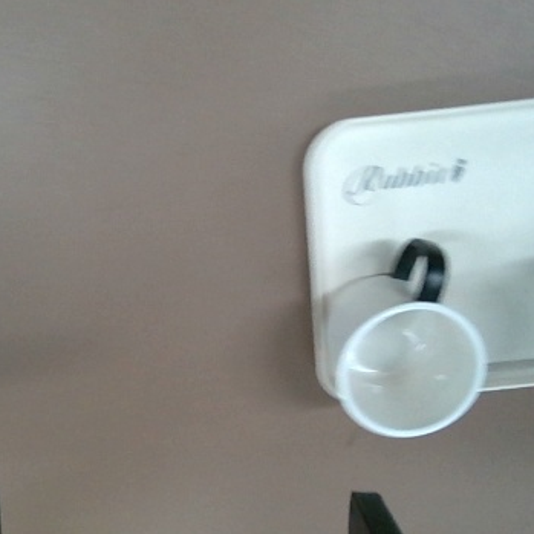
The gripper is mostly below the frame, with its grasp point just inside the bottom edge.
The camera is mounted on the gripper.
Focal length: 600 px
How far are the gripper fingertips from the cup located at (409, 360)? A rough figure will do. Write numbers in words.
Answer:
Fourteen inches
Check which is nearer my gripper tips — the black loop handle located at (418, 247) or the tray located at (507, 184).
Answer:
The black loop handle
